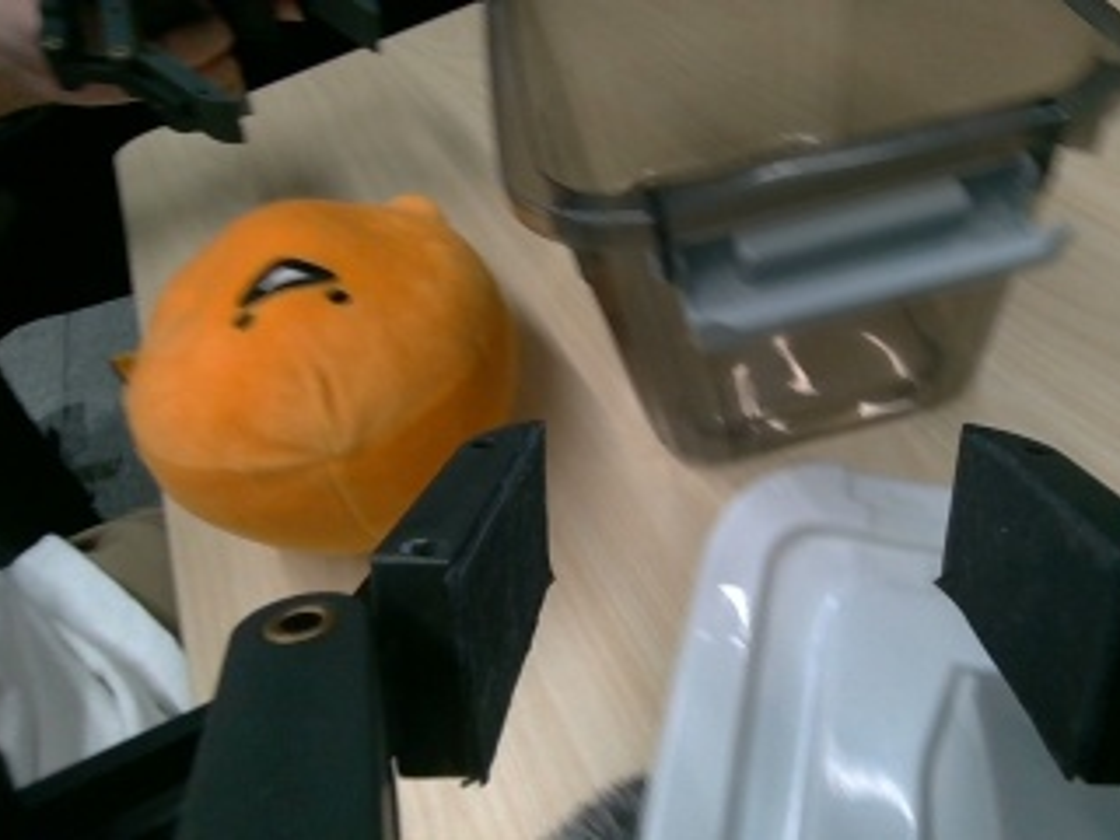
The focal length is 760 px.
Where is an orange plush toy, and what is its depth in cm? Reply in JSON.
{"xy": [323, 369], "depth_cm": 21.2}
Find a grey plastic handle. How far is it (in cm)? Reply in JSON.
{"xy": [908, 239], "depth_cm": 18.9}
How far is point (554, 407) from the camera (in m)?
0.315
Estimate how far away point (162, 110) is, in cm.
31.7
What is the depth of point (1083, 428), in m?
0.268
